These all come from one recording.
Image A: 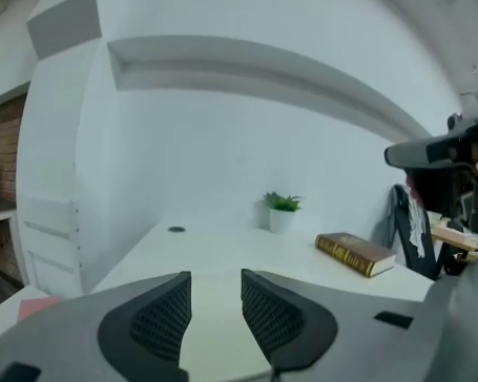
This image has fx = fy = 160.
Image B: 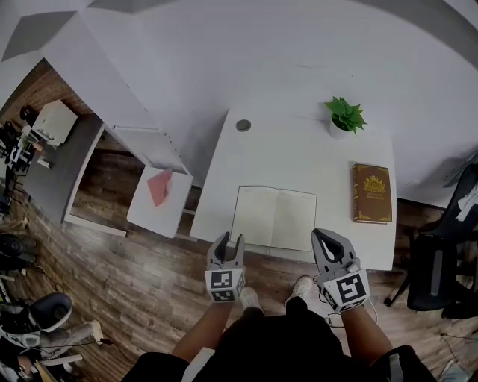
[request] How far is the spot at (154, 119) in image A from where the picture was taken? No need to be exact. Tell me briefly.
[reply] 57 centimetres or so.
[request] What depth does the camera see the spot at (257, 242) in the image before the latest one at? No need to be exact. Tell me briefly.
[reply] Approximately 54 centimetres.
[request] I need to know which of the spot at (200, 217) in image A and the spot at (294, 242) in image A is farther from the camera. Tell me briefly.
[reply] I'd go with the spot at (200, 217) in image A.
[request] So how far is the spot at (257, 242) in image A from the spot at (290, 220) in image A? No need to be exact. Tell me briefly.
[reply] Just about 18 centimetres.
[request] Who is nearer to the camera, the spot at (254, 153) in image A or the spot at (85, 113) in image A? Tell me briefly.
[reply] Going with the spot at (85, 113) in image A.
